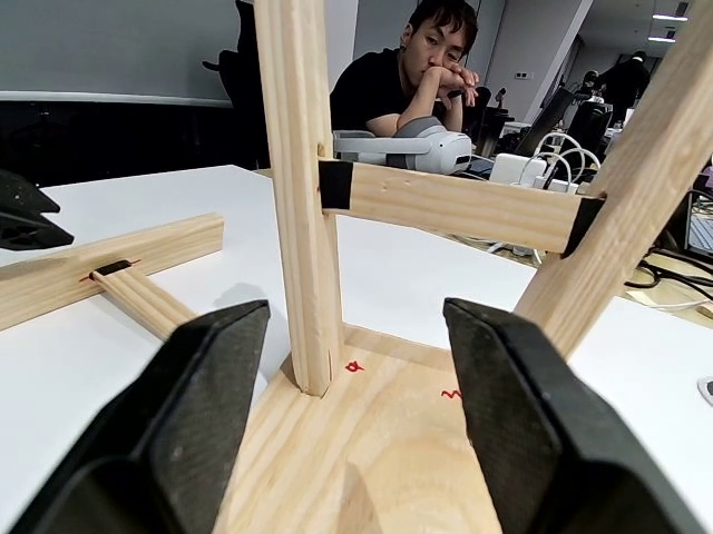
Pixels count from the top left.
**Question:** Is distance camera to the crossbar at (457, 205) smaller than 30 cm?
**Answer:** yes

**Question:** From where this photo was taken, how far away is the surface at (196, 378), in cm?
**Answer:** 6.1 cm

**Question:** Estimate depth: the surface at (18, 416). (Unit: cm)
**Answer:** 17.7 cm

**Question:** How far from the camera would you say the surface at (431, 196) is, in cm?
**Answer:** 14.7 cm

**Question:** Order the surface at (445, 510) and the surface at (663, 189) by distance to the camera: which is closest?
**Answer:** the surface at (663, 189)

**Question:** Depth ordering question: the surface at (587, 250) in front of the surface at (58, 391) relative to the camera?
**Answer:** yes

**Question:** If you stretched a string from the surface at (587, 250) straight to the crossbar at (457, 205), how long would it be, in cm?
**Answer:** 5.3 cm

